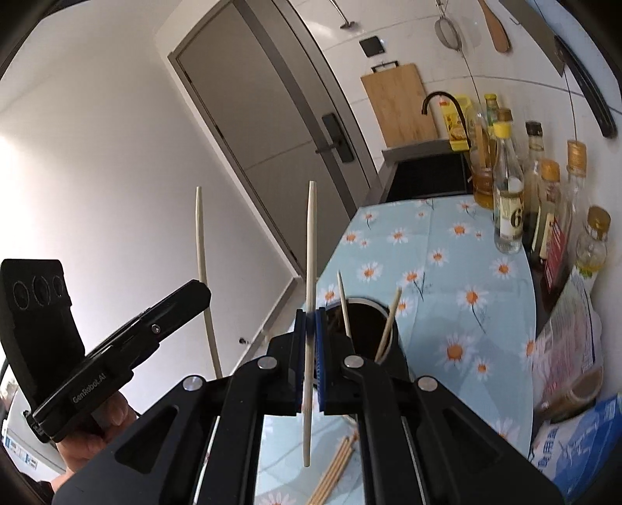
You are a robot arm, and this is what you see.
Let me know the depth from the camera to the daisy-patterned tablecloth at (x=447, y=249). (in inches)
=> around 17.7 in
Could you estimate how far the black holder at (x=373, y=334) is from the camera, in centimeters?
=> around 24.8 cm
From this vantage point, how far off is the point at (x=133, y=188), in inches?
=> around 40.7 in
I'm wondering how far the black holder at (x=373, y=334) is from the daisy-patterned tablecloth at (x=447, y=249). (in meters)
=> around 0.320 m
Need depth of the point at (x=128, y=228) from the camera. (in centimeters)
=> around 102.2 cm
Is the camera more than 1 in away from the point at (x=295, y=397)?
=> yes
